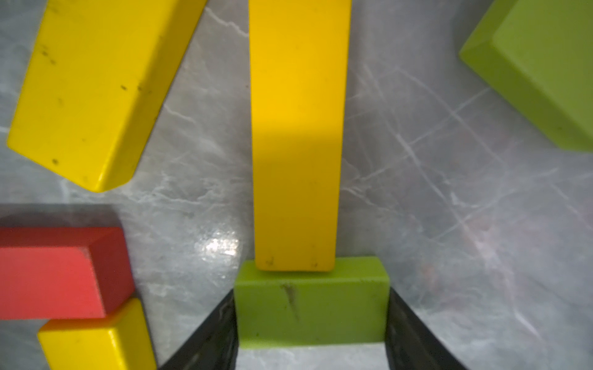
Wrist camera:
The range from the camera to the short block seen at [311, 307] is 7.6cm.
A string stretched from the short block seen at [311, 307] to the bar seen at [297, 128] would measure 6.0cm.
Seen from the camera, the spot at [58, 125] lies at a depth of 6.2cm.
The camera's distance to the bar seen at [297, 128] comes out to 6.2cm.
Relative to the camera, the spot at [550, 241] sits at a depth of 9.3cm.
